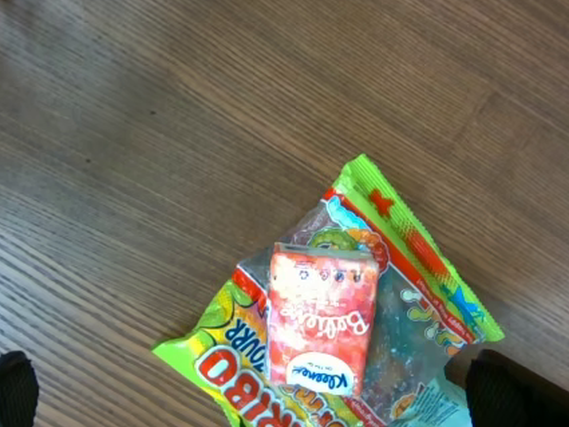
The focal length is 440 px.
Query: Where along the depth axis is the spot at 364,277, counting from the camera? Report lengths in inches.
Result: Estimated at 8.2 in.
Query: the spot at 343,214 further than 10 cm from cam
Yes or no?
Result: yes
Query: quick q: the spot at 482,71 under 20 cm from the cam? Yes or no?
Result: no
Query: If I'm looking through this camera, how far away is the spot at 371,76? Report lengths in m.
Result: About 0.256 m.
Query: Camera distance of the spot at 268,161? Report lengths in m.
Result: Estimated at 0.254 m.
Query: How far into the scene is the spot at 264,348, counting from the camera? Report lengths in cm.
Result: It's about 24.4 cm away.
